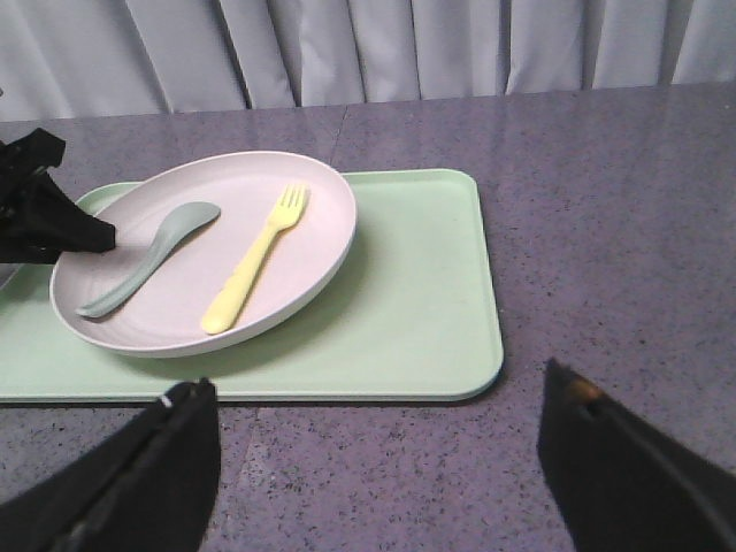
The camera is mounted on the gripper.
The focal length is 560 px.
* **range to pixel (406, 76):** 69.6 cm
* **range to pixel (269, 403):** 34.8 cm
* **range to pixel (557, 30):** 63.3 cm
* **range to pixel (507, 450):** 30.7 cm
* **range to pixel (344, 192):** 46.3 cm
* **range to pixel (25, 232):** 39.5 cm
